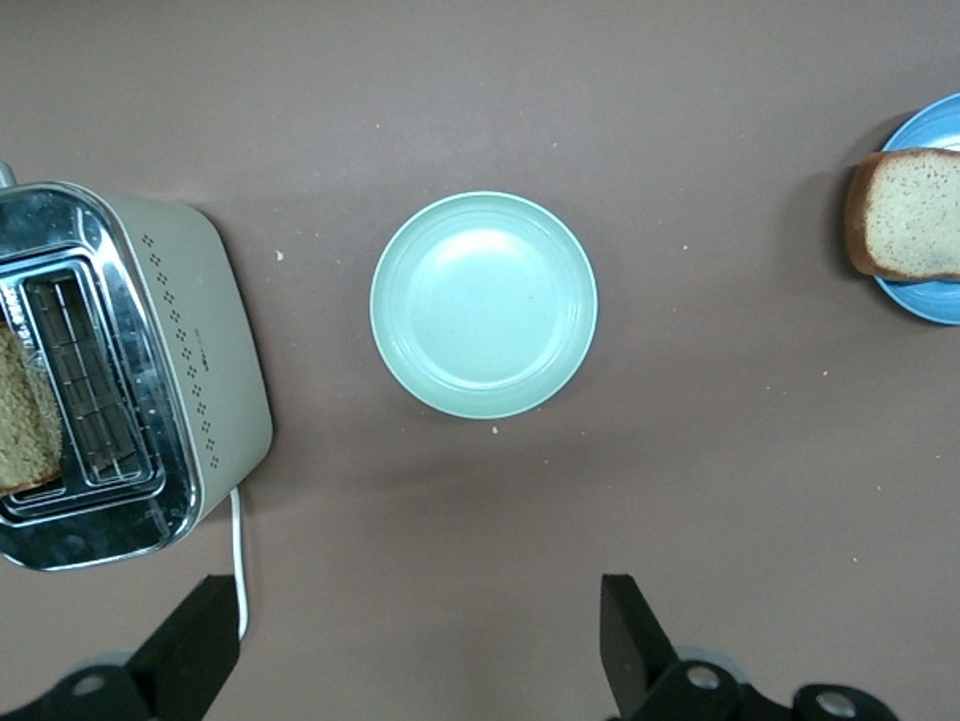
Prompt: If the toaster were moved to the opposite side of the gripper, would it then be to the right of the gripper from the camera's view?
Response: Yes.

Prompt: Which side, left or right, should the arm veer to avoid clipping the toaster?
Response: Right.

